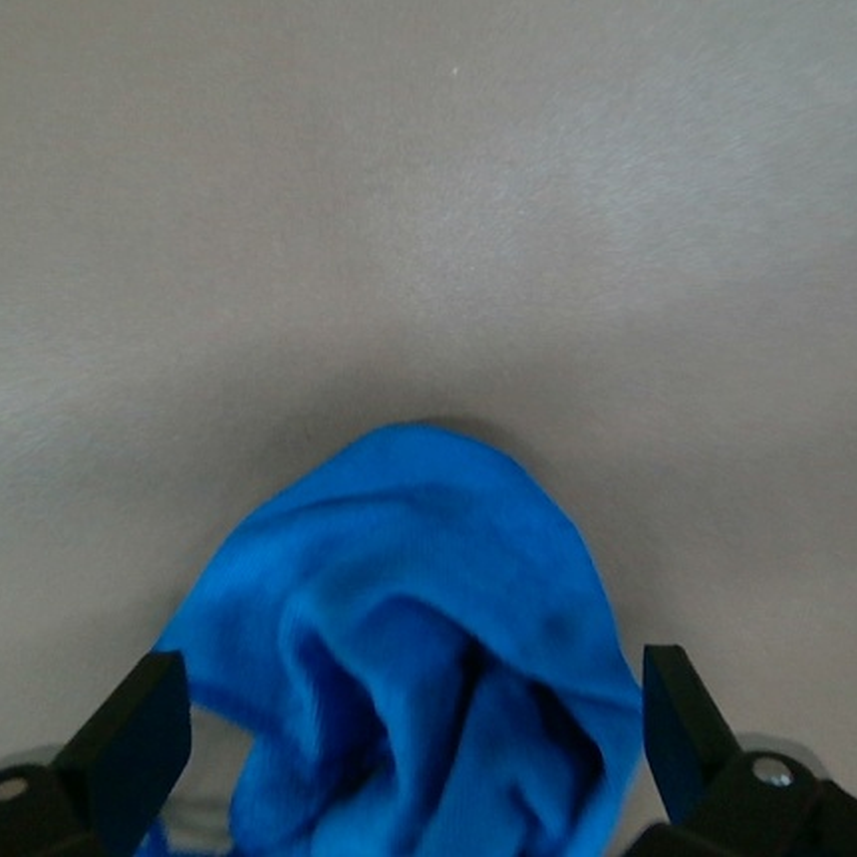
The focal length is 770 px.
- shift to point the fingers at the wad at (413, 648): left: 1 millimetre; up: 2 millimetres
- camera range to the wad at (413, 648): 166 millimetres
